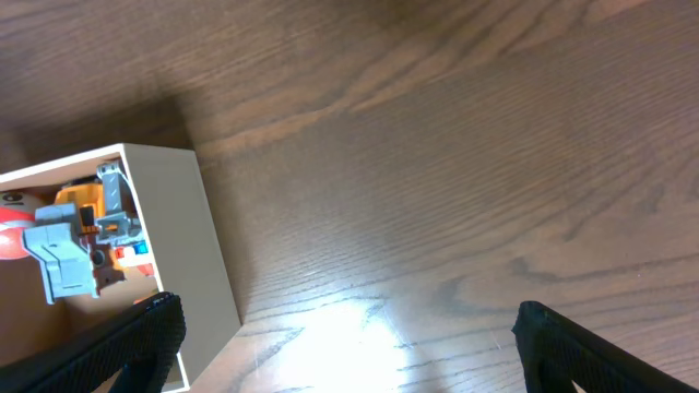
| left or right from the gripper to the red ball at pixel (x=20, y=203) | Left. |
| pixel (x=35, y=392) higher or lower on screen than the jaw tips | Lower. |
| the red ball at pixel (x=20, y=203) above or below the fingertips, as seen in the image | Above. |
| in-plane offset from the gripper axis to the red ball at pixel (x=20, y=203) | Left: 27.8 cm, down: 5.9 cm. |
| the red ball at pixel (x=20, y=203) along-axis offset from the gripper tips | 19.4 cm. |
